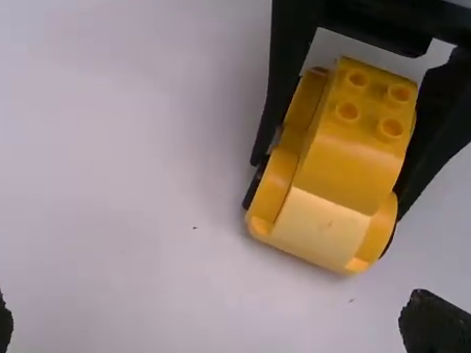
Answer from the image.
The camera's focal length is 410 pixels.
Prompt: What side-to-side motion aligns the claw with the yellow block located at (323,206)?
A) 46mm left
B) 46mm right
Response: B

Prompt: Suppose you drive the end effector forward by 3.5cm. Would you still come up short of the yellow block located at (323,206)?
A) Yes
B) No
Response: A

